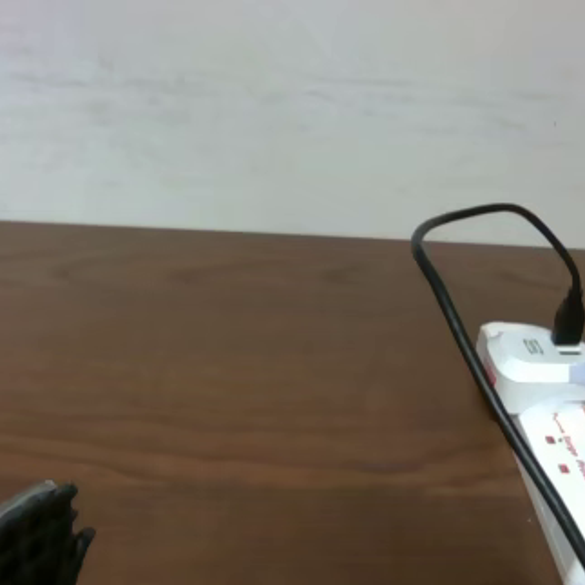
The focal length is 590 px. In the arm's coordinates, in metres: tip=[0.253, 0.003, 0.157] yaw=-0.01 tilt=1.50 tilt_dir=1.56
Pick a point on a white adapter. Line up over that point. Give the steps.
White adapter: pixel (549, 379)
Going straight down, the gripper lands: below the image
Gap right in the image: about 0.118 m
Gap up in the image: about 0.221 m
Image right, in the arm's axes = (cos(yaw), sin(yaw)) = (cos(-0.01), sin(-0.01)) = (1.000, -0.010)
Image up, in the arm's axes = (-sin(yaw), cos(yaw)) = (0.010, 1.000)
Move = gap right * image right + gap up * image up = 0.118 * (1.000, -0.010) + 0.221 * (0.010, 1.000) = (0.120, 0.220) m
Target = tip + move = (0.253, 0.003) + (0.120, 0.220) = (0.373, 0.223) m
Distance to move = sqrt(0.120^2 + 0.220^2) = 0.251 m
Lined up to begin with (within 0.02 m)? 0.251 >= 0.02, so no
